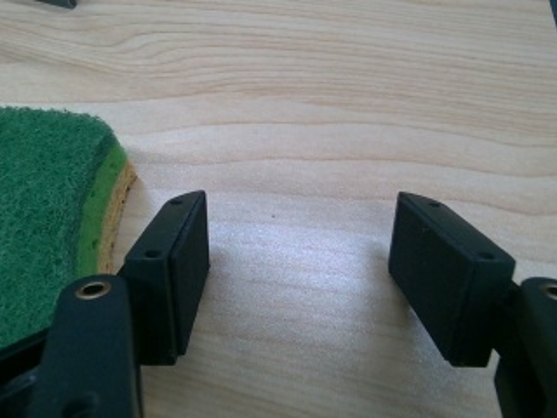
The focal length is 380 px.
Is the point at <63, 302> less than 5 cm out from the lens? (Y/N) -> N
The point at <176, 211> is how far from the camera? Tell me briefly. -> From the viewpoint of this photo, the point at <176, 211> is 8.5 cm away.
Where along the depth axis is the point at <342, 270>, counting from the camera? Tell me briefly. -> The z-distance from the camera to the point at <342, 270> is 11.0 cm.
